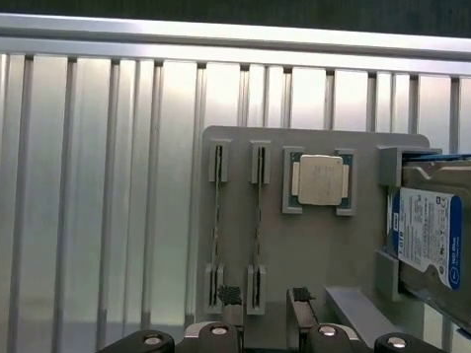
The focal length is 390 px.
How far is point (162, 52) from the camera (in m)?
0.359
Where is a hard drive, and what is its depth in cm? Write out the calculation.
Position in the image: (467, 258)
Endpoints: (462, 161), (462, 327)
Apparent size = 327 - 161 = 166 px
Real size ≈ 10.0 cm
Distance = focal length × real size / apparent size = 390 × 10.0 / 166 = 23.5 cm
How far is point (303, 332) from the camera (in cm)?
11.1
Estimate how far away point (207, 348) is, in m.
0.096
